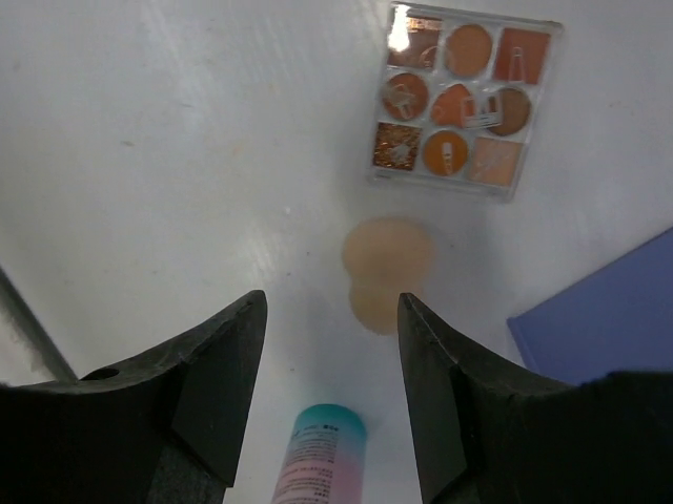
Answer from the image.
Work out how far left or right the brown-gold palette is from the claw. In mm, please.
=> right by 55 mm
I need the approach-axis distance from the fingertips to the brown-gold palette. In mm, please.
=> 81 mm
